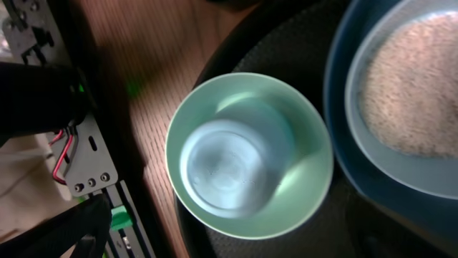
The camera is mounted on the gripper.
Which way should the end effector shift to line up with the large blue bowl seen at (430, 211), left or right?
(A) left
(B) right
B
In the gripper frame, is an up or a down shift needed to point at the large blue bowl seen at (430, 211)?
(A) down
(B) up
A
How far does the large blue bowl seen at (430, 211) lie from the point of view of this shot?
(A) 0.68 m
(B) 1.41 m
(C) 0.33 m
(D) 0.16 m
D
